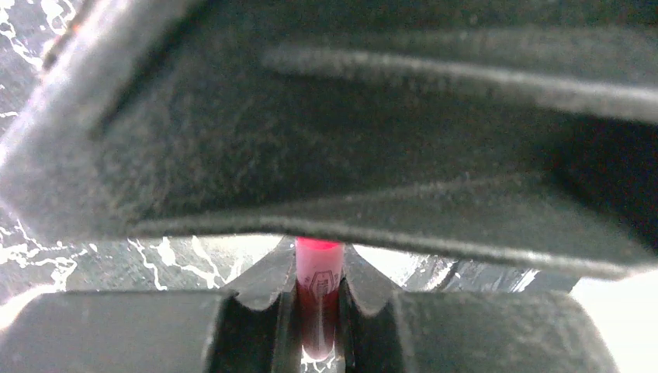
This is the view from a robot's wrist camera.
**Report the depth value at the spot at (x=597, y=141).
A) 2.6 inches
B) 1.6 inches
C) 4.2 inches
D) 6.8 inches**
B) 1.6 inches

**Report the depth value at the spot at (x=444, y=194).
A) 0.9 inches
B) 3.2 inches
C) 1.7 inches**
C) 1.7 inches

**Report the depth value at the spot at (x=420, y=261).
A) 27.3 inches
B) 7.6 inches
C) 14.4 inches
D) 4.0 inches**
C) 14.4 inches

